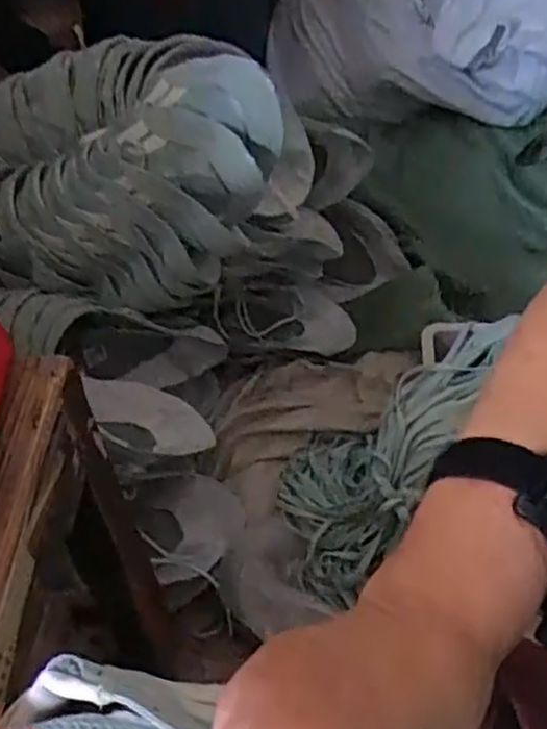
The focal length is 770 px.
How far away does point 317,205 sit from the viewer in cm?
106.8

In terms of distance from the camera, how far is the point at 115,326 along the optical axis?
85.5 centimetres

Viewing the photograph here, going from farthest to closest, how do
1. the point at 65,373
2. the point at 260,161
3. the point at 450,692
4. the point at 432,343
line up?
the point at 432,343, the point at 260,161, the point at 65,373, the point at 450,692

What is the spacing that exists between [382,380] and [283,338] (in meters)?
0.144

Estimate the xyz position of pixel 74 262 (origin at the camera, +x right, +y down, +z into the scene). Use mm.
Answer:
(-219, -111, 851)

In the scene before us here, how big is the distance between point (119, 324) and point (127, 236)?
0.101 meters

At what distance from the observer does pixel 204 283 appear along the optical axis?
2.674 feet

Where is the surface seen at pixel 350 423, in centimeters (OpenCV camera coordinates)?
(9.6, 7.4, 95.9)

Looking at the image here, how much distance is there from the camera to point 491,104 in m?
1.179

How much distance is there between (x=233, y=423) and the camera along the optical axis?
0.943 metres

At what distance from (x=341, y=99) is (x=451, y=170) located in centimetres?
22.3

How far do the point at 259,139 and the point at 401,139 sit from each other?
53.8cm

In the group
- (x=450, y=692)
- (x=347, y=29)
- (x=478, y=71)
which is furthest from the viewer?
(x=347, y=29)

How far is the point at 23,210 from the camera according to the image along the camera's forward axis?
2.864ft

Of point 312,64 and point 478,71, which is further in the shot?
point 312,64

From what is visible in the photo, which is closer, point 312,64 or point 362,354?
point 362,354

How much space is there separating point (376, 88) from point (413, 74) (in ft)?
0.196

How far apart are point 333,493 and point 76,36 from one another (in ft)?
2.538

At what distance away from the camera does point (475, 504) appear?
316 millimetres

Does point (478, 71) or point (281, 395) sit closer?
point (281, 395)

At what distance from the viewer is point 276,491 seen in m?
0.903

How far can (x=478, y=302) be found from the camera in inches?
44.78

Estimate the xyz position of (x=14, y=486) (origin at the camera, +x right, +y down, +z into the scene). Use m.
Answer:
(-0.147, 0.069, 0.427)
